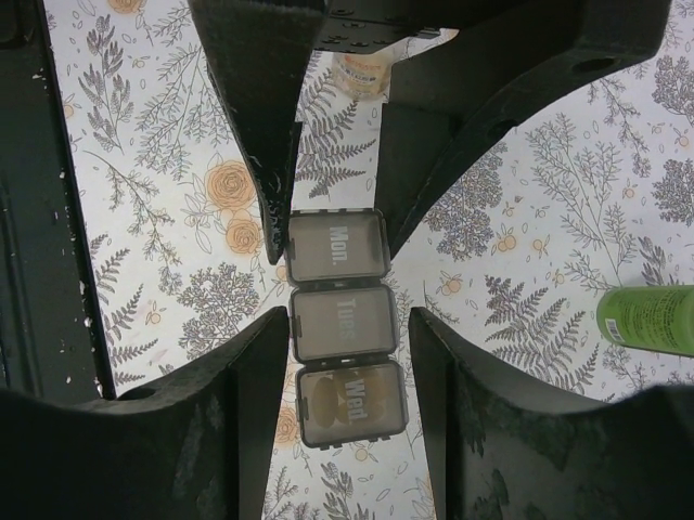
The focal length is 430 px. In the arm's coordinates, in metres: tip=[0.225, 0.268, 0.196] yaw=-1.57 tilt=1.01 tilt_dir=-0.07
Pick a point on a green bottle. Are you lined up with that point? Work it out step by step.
Green bottle: pixel (652, 319)
Where the gripper would land if it went straight down: (344, 319)
Error right in the image ≈ 0.225 m
Error up in the image ≈ 0.000 m
Image right, in the arm's axes = (cos(yaw), sin(yaw)) = (cos(-1.57), sin(-1.57)) = (0.001, -1.000)
Image up, in the arm's axes = (-sin(yaw), cos(yaw)) = (1.000, 0.001)
Move = error right × image right + error up × image up = 0.225 × (0.001, -1.000) + 0.000 × (1.000, 0.001) = (0.000, -0.225) m
Goal = tip + move = (0.225, 0.268) + (0.000, -0.225) = (0.225, 0.043) m
Length of the move = √(0.000² + (-0.225)²) = 0.225 m
Lined up (within 0.02 m)? 0.225 ≥ 0.02, so no
